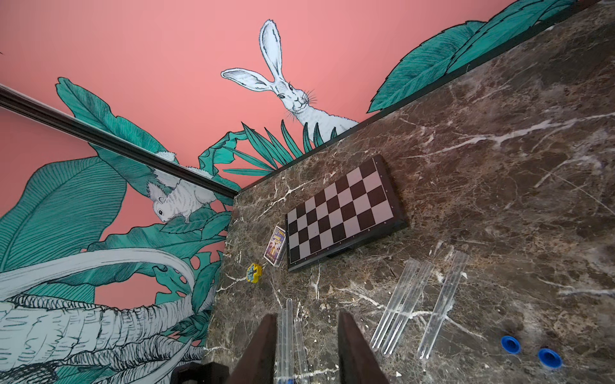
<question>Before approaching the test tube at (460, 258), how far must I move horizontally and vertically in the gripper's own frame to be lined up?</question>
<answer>Aligning the claw with the test tube at (460, 258) in the gripper frame takes 8.5 inches right and 4.6 inches down.</answer>
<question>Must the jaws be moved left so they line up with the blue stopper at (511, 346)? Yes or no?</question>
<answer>No</answer>
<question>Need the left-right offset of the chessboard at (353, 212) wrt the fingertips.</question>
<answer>3.7 inches right or so.</answer>
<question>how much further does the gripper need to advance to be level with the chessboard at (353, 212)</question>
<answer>12.0 inches in the pointing direction.</answer>
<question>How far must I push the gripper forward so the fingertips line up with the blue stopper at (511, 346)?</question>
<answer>About 3.3 inches.</answer>
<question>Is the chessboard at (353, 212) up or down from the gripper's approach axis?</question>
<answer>In the gripper's frame, the vertical direction toward the chessboard at (353, 212) is down.</answer>
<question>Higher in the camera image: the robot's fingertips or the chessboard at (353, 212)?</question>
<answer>In the camera image, the chessboard at (353, 212) appears higher than the robot's fingertips.</answer>
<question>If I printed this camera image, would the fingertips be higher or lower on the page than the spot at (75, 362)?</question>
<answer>In the camera image, the fingertips appear higher than the spot at (75, 362).</answer>
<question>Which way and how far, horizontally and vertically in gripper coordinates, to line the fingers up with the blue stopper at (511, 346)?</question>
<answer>The in-plane displacement from the gripper axis to the blue stopper at (511, 346) amounts to 9.1 inches right and 6.2 inches down.</answer>
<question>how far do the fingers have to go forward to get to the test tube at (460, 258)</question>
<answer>6.8 inches along the approach axis.</answer>
